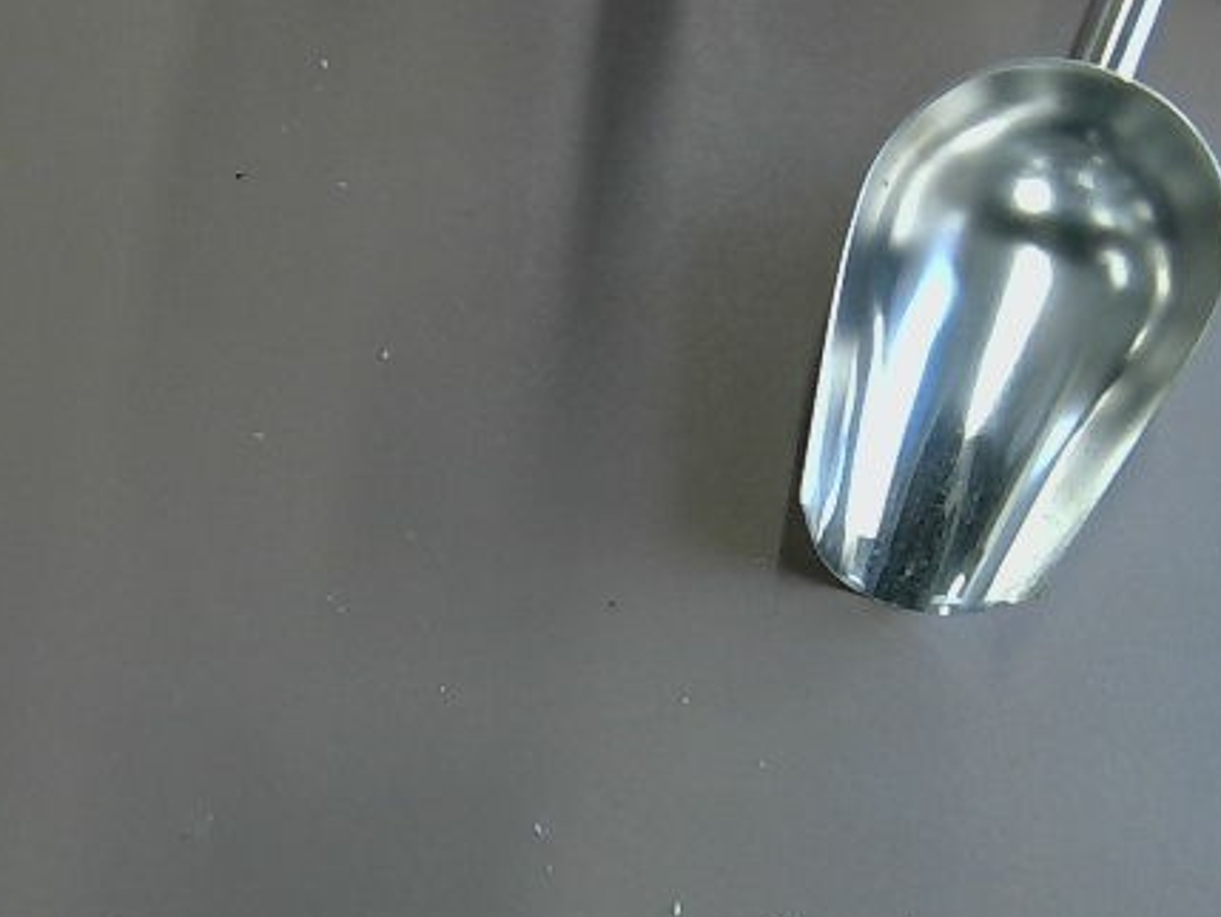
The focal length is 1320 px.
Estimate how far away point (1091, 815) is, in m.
0.359
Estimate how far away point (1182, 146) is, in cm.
34.7
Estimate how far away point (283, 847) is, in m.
0.358
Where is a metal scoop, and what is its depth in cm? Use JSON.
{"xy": [1011, 351], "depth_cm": 35.9}
